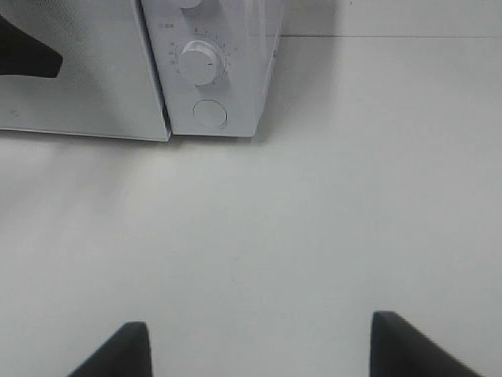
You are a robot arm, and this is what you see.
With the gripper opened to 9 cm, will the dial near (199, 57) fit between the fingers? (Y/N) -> Y.
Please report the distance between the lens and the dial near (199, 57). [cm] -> About 45.2 cm.
